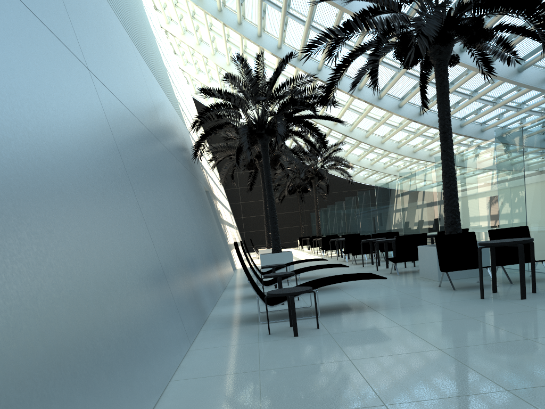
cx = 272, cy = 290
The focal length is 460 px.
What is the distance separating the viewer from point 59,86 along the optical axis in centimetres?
388

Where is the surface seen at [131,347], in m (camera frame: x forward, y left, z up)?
(3.43, 1.05, -0.42)

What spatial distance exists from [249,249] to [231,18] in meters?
21.3

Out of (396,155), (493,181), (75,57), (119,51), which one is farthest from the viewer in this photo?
(396,155)

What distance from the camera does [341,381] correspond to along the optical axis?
11.9 feet

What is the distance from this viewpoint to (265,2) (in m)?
16.7

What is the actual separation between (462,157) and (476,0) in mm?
3335

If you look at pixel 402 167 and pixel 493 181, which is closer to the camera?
pixel 493 181

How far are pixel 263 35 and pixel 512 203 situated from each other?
15.1 metres

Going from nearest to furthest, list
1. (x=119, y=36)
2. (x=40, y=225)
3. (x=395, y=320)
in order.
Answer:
(x=40, y=225) < (x=395, y=320) < (x=119, y=36)

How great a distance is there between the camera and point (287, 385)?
3.67 meters

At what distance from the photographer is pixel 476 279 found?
8.37 meters

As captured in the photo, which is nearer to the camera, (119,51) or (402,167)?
(119,51)

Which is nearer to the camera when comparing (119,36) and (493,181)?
(119,36)

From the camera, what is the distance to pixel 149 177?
21.5 ft

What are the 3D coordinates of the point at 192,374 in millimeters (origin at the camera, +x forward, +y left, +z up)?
(4288, 735, -769)

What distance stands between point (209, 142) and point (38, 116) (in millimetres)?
36846

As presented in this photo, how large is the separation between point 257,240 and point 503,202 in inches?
1230

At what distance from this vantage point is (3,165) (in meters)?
2.45

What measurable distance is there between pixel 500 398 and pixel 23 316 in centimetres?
278

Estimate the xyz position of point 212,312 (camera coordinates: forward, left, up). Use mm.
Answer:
(7957, 1027, -367)

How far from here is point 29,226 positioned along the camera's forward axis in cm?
251

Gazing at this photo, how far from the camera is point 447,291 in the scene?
292 inches
